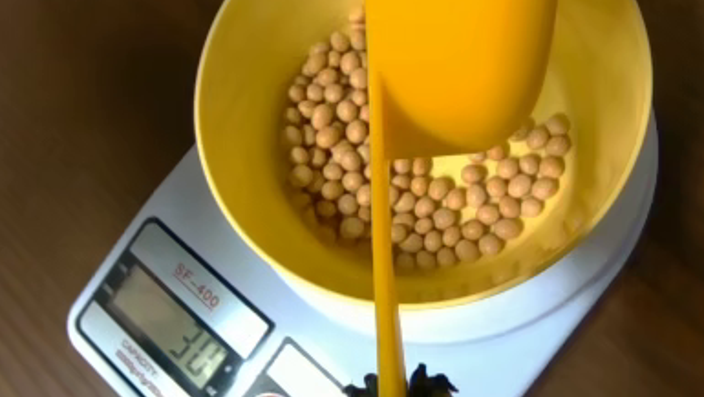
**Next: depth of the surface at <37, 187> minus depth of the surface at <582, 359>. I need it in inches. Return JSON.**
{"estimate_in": 2.8}

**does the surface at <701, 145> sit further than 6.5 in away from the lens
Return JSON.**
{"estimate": true}

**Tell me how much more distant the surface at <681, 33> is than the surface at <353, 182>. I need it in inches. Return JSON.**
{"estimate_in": 1.6}

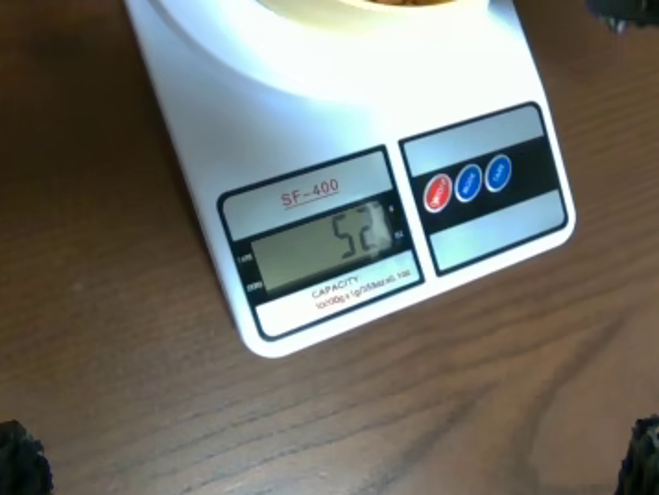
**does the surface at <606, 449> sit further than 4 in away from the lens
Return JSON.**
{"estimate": true}

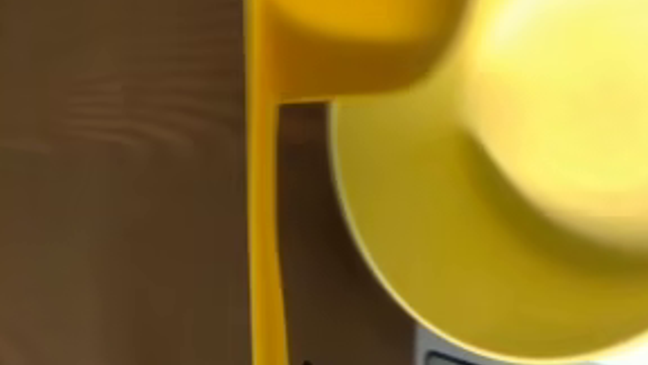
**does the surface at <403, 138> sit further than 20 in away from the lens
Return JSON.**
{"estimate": false}

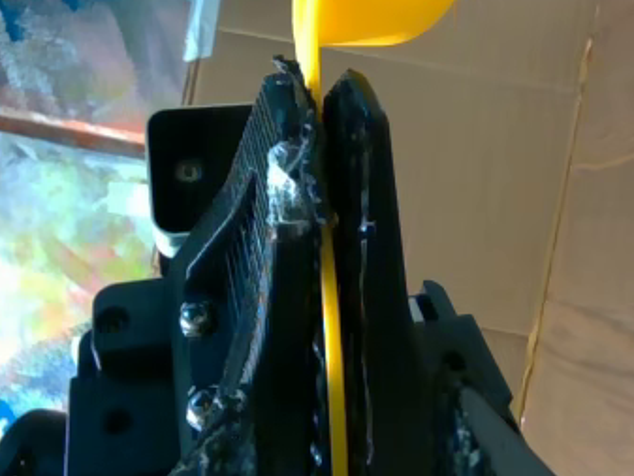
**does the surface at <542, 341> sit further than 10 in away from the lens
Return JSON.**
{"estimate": true}

